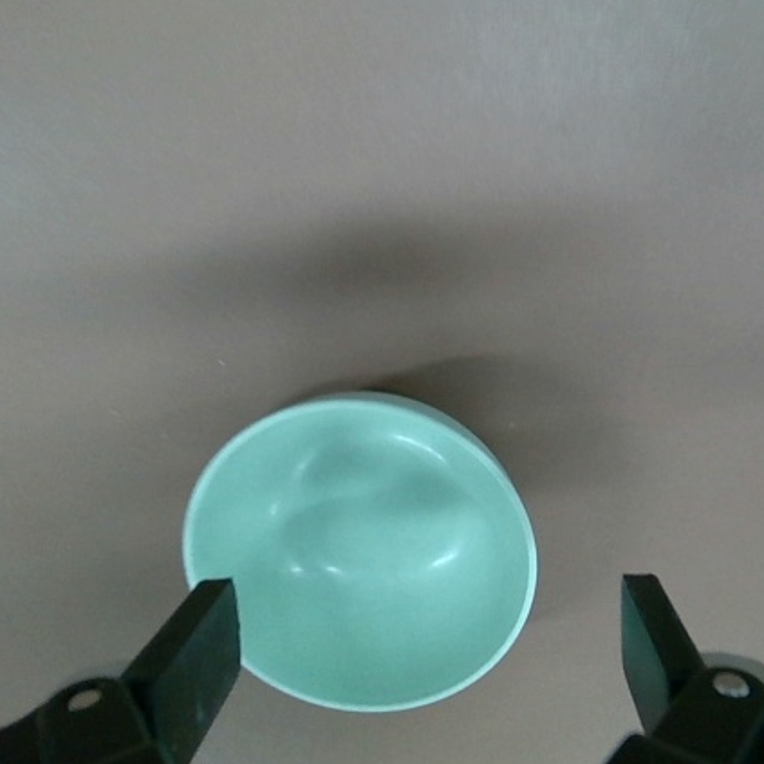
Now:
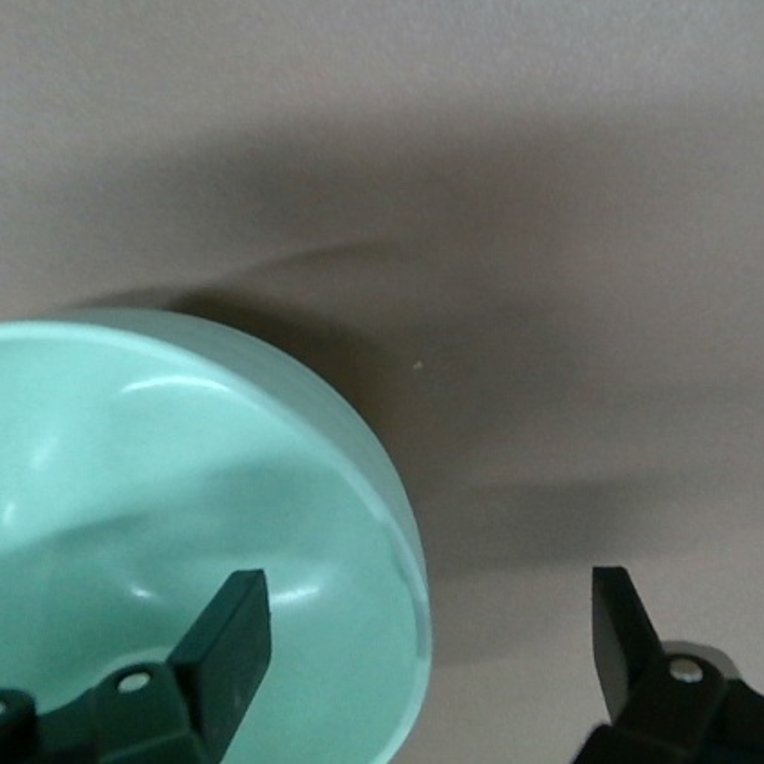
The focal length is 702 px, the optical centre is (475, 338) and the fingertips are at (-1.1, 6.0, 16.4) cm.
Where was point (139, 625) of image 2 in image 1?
[331, 588]
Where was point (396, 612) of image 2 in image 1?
[513, 564]
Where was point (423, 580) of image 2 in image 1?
[534, 542]
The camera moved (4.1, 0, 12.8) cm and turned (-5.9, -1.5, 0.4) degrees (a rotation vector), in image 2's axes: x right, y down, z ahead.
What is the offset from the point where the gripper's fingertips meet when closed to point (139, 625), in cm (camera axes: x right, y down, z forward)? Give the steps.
In image 1: (331, 588)
Lens distortion: small
Corrected for the turn = (331, 588) rotated by (5.9, 1.5, -0.4) degrees = (356, 509)
Shift in x = 356 − 139 = 217 px
Pixels from centre = 356 − 475 = -119 px
Depth = (focal length × move right − pixels from centre × move ahead) / shift = (702 × 4.1 − (-119) × 12.8) / 217 = (2878.2 − (-1523.2)) / 217 = 4401.4 / 217 = 20.3 cm
Right of the camera = (x − centre x) × depth / focal length = (139 − 475) × 20.3 / 702 = -9.7 cm
Down from the camera = (y − centre y) × depth / focal length = (625 − 338) × 20.3 / 702 = 8.3 cm
Offset = (right, down, depth) − fingertips = (-9.7, 8.3, 20.3) − (-1.1, 6.0, 16.4) = (-8.6, 2.3, 3.9) cm
Between the fingers? no
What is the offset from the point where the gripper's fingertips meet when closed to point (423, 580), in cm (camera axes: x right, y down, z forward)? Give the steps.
In image 1: (534, 542)
Lens distortion: small
Corrected for the turn = (534, 542) rotated by (5.9, 1.5, -0.4) degrees = (552, 466)
Shift in x = 552 − 423 = 129 px
Pixels from centre = 552 − 475 = 77 px
Depth = (focal length × move right − pixels from centre × move ahead) / shift = (702 × 4.1 − 77 × 12.8) / 129 = (2878.2 − 985.6) / 129 = 1892.6 / 129 = 14.7 cm
Right of the camera = (x − centre x) × depth / focal length = (423 − 475) × 14.7 / 702 = -1.1 cm
Down from the camera = (y − centre y) × depth / focal length = (580 − 338) × 14.7 / 702 = 5.1 cm
Offset = (right, down, depth) − fingertips = (-1.1, 5.1, 14.7) − (-1.1, 6.0, 16.4) = (0.0, -0.9, -1.7) cm
Between the fingers? maybe
